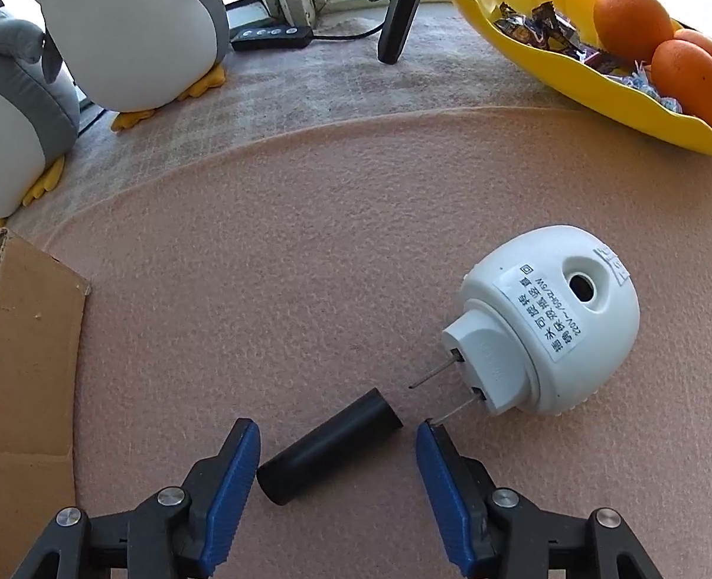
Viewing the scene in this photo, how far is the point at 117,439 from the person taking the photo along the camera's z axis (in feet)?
0.435

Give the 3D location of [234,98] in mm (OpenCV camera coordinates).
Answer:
(-82, -136, 221)

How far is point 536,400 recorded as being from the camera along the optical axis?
85 millimetres

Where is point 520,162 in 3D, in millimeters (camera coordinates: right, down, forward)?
(83, -66, 164)

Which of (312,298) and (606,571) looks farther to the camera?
(312,298)

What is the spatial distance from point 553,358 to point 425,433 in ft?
0.151

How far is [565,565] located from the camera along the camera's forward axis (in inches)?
2.22

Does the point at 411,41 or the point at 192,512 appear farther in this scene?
the point at 411,41

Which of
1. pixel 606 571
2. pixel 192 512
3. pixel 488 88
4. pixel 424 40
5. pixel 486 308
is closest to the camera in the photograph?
pixel 606 571

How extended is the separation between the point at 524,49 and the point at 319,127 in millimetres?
119

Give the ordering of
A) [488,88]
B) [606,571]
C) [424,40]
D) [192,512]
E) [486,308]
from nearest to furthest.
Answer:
[606,571], [192,512], [486,308], [488,88], [424,40]

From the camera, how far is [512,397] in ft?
0.280

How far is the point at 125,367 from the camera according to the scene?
0.147m

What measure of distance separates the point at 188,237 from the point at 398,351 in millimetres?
119

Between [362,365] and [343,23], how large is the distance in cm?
27.6

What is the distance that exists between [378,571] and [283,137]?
0.688 feet

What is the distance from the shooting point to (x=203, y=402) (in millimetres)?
135

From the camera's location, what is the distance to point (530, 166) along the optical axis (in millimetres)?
162

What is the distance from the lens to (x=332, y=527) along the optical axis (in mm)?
110

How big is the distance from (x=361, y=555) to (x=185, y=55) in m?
0.305

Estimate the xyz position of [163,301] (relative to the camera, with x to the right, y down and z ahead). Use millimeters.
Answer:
(-92, 4, 158)

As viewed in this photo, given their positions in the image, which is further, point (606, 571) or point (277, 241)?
point (277, 241)

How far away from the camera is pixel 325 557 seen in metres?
0.106
